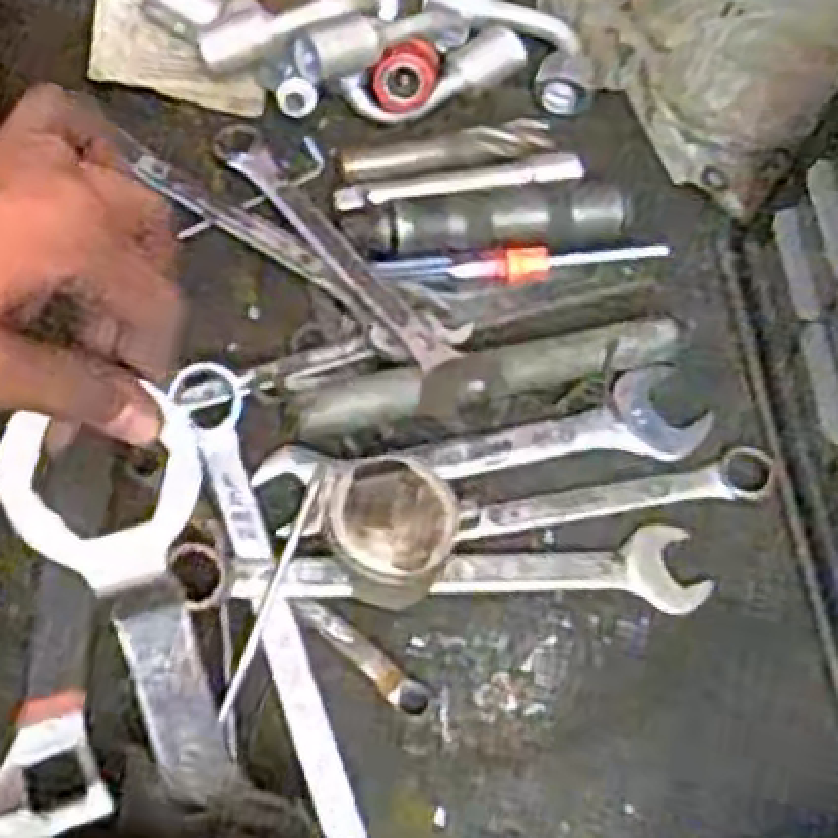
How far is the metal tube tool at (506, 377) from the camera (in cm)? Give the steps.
Edge pixels: (286, 421), (682, 333)
Physical size across the view ≈ 17.8 cm
Apparent size = √((682 - 286)² + (421 - 333)²) = 406 px
Focal length ≈ 1270 px
Depth = focal length · physical size / apparent size = 1270 · 17.8 / 406 = 55.7 cm
